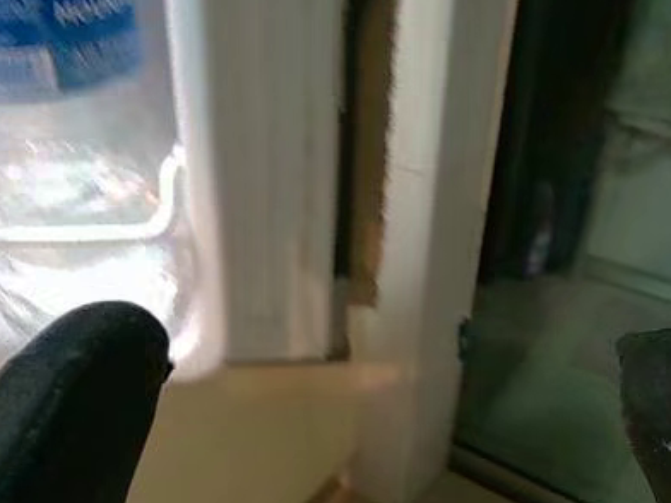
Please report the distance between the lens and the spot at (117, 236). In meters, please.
It's roughly 0.210m from the lens.
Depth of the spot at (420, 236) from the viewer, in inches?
Roughly 29.3in.
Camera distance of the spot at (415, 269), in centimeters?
The depth is 76.4cm.
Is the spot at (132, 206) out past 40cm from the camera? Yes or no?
no
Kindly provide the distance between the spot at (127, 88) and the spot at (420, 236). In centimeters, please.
Around 56.9cm.
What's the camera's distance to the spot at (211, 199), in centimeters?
The camera is 21.3cm from the spot at (211, 199).
